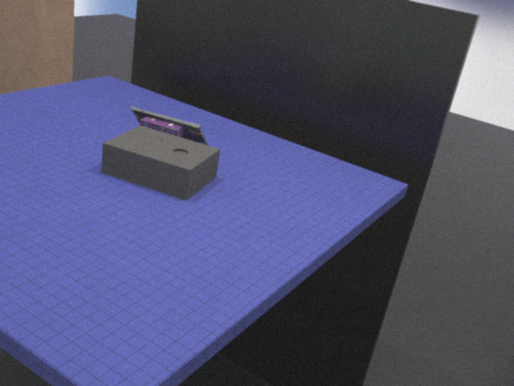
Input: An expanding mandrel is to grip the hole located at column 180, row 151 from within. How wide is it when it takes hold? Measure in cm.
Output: 3 cm.
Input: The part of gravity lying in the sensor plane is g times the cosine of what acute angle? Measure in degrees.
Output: 25 deg.
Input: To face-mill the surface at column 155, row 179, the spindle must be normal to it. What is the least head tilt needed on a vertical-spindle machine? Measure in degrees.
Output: 90 deg.
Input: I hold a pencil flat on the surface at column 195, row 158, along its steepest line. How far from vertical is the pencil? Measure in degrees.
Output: 90 deg.
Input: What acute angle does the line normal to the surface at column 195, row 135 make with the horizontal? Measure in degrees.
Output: 46 deg.
